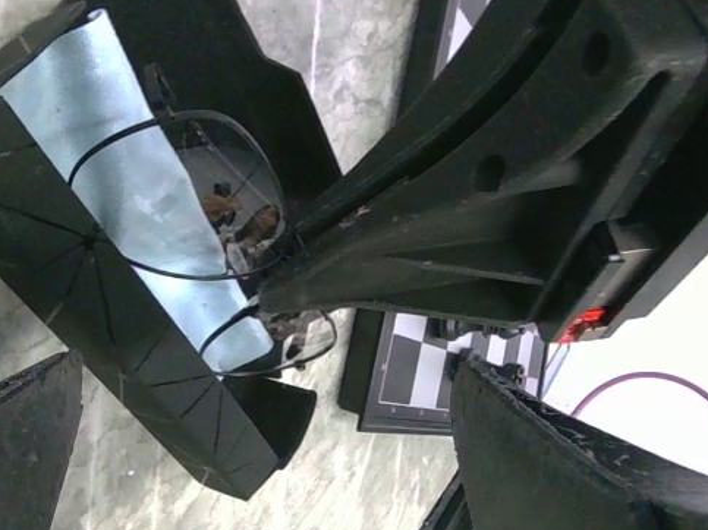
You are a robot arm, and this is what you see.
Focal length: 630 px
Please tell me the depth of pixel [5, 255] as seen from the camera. roughly 6 inches
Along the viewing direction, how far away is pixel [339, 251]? roughly 7 inches
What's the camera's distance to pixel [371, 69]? roughly 13 inches
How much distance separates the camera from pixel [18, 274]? roughly 6 inches
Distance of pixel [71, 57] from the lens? roughly 6 inches
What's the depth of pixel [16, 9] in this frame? roughly 6 inches
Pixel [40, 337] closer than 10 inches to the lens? yes
